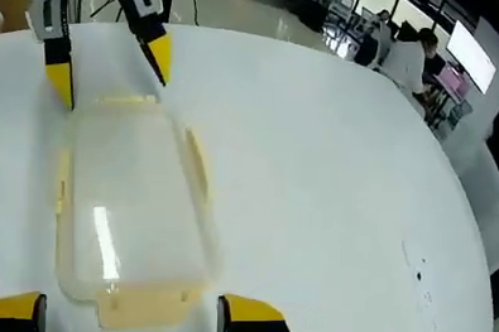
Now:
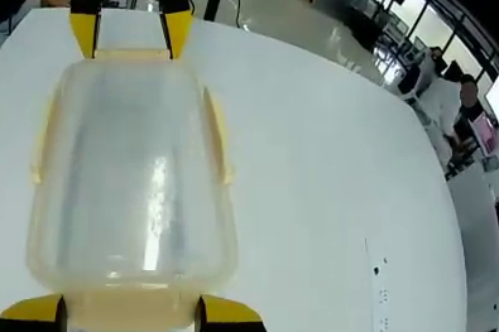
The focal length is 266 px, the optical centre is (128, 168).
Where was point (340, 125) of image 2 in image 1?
[343, 115]
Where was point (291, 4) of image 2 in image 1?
[235, 2]
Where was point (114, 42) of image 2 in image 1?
hidden
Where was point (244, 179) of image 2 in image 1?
[271, 218]
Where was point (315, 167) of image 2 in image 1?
[338, 173]
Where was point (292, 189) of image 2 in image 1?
[326, 212]
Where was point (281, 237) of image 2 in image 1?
[329, 280]
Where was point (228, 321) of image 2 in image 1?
on the gripper
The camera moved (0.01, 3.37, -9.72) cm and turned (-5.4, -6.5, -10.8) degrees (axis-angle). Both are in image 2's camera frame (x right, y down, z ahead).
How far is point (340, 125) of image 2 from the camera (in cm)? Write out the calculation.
In image 1: (343, 115)
Lens distortion: too large to triangulate
Depth by eye ≈ 35.3 cm
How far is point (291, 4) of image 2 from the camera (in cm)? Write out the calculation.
In image 1: (235, 2)
Lens distortion: too large to triangulate
Depth by eye ≈ 270.4 cm
